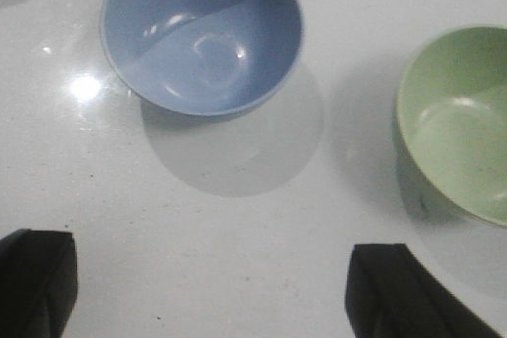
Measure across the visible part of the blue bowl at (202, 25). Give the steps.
Physical span: about 13.3 cm
Opposite edges: (101, 31), (301, 31)
Apparent span = 301 - 101 = 200 px
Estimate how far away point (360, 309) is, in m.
0.099
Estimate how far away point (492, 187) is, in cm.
33.8
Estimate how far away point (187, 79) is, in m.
0.366
